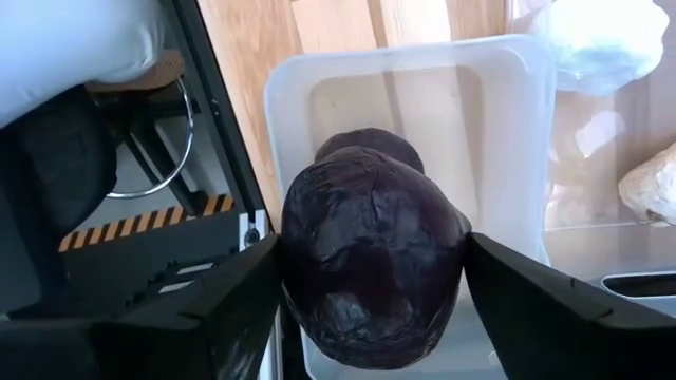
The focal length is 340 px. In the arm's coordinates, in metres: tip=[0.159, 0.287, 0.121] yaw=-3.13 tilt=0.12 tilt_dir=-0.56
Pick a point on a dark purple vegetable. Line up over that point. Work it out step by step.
Dark purple vegetable: at (369, 253)
Spot straight below the gripper: (374, 250)
Error right in the image ≈ -0.001 m
Error up in the image ≈ 0.009 m
Image right, in the arm's axes = (cos(yaw), sin(yaw)) = (cos(-3.13), sin(-3.13)) = (-1.000, -0.012)
Image up, in the arm's axes = (-sin(yaw), cos(yaw)) = (0.012, -1.000)
Move = error right * image right + error up * image up = -0.001 * (-1.000, -0.012) + 0.009 * (0.012, -1.000) = (0.001, -0.009) m
New position = tip + move = (0.159, 0.287) + (0.001, -0.009) = (0.160, 0.278) m
Length of the move = sqrt(0.001^2 + (-0.009)^2) = 0.009 m
Lined up before moving (within 0.02 m)? 0.009 < 0.02, so yes
